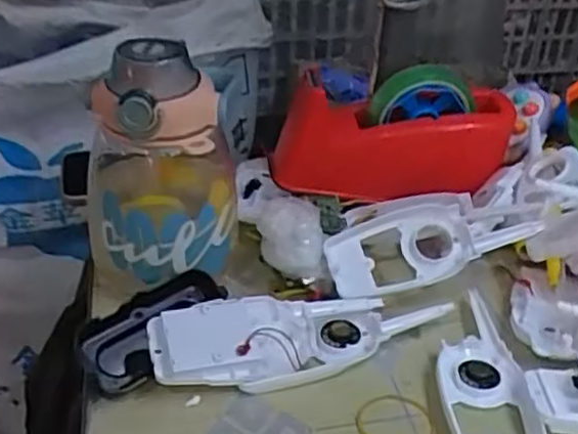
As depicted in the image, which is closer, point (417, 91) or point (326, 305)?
point (326, 305)

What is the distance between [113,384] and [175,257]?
0.325 feet

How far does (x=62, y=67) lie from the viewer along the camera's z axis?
0.733m

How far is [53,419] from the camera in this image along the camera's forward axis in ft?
2.468

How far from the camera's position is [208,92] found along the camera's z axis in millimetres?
522

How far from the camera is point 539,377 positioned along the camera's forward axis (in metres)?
0.474

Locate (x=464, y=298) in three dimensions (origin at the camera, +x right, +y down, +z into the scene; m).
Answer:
(0.137, 0.064, 0.566)

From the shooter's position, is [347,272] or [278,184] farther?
[278,184]

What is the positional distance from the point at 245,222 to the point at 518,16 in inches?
32.75

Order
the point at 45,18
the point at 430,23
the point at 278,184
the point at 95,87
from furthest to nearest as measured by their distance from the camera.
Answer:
the point at 430,23
the point at 45,18
the point at 278,184
the point at 95,87

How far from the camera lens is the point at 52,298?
0.776m

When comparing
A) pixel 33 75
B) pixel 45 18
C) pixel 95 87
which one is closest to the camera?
pixel 95 87

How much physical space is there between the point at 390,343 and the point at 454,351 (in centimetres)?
4.5

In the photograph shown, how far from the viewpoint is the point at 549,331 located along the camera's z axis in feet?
1.730

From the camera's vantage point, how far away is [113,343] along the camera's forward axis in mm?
485

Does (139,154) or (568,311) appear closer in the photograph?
(568,311)

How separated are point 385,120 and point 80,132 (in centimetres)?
31.8

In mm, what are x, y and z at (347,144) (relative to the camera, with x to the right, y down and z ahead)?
(49, -61, 616)

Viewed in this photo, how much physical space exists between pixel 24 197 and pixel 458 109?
17.35 inches

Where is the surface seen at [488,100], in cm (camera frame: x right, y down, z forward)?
(17.1, -10.0, 62.2)

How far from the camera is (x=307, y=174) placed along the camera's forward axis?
657mm

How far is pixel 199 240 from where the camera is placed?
20.53 inches

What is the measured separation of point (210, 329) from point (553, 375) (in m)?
0.229
